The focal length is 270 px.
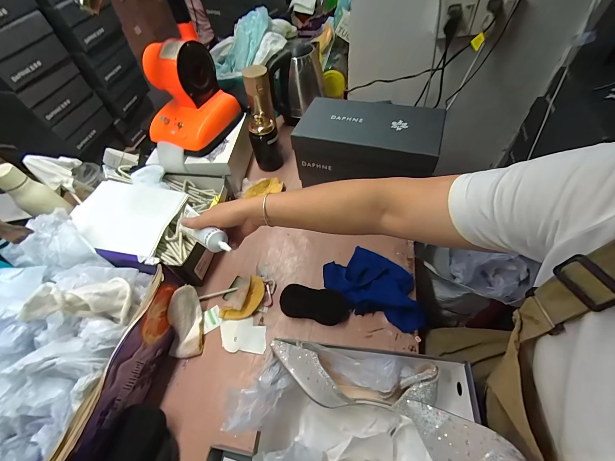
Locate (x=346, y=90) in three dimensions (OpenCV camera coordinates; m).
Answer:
(0.123, -0.439, 0.850)

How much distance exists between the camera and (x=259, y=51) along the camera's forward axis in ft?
2.811

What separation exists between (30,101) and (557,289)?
1015mm

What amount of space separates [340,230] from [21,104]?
2.631ft

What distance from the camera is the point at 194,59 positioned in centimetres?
62.9

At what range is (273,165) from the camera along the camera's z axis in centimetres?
80.2

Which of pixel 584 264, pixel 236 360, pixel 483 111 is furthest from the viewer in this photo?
pixel 483 111

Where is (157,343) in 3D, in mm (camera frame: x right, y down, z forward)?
(-276, 209, 498)

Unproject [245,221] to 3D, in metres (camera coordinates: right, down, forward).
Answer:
(-0.103, -0.014, 0.451)

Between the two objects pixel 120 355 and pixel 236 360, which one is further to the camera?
pixel 236 360

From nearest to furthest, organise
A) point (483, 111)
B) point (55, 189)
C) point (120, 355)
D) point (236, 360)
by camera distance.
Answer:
1. point (120, 355)
2. point (236, 360)
3. point (55, 189)
4. point (483, 111)

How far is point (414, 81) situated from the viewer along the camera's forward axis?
0.778 meters

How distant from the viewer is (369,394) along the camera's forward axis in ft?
1.384

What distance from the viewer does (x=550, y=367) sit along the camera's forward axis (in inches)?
9.64

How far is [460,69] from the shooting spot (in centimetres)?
74.9

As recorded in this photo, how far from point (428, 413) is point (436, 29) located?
81.7cm

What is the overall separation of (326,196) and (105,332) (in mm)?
389

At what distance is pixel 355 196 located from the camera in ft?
1.215

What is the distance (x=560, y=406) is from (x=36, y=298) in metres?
0.649

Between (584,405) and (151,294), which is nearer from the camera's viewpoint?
(584,405)

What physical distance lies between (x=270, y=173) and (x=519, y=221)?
2.149 ft

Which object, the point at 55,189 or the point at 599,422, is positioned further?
the point at 55,189

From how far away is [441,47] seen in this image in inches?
27.60
